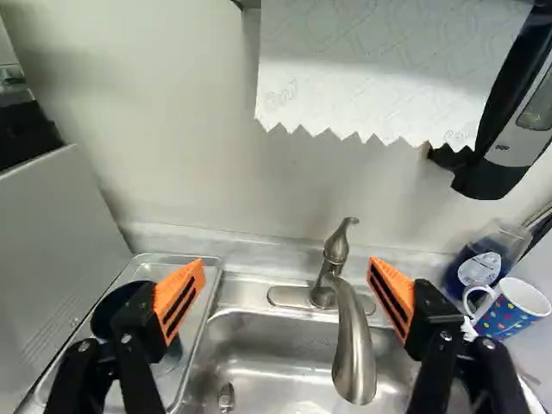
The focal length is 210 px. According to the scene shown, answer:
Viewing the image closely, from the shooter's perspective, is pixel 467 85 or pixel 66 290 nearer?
pixel 467 85

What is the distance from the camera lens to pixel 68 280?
36.2cm

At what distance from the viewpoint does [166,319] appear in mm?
126

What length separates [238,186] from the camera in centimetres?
46.3

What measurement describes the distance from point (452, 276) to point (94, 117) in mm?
869

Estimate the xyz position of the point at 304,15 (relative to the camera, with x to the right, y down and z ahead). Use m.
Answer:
(0.015, -0.156, 0.158)

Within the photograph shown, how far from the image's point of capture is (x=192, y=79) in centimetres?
34.3

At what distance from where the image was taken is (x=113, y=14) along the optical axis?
0.295m

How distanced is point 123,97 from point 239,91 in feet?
0.694

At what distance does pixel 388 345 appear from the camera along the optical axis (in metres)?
0.493

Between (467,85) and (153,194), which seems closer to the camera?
(467,85)

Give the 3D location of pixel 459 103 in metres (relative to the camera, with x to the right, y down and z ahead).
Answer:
(0.155, -0.099, 0.180)

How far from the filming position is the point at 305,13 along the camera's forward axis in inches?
6.20

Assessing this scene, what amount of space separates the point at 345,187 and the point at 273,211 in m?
0.173

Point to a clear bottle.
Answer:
(483, 262)

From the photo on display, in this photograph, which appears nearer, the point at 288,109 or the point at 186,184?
the point at 288,109

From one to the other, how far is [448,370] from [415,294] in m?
0.042

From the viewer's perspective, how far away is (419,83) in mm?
175
